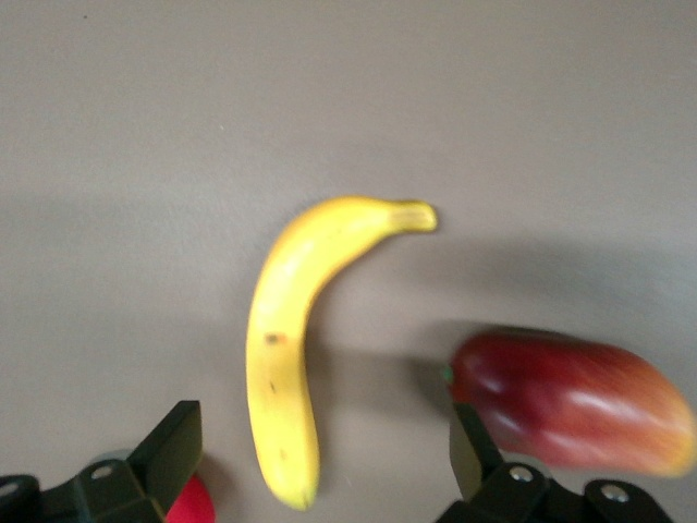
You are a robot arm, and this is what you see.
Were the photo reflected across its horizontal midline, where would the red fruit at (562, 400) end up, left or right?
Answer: Right
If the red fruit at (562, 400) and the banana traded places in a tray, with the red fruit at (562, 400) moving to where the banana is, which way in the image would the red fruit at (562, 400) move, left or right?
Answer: Left
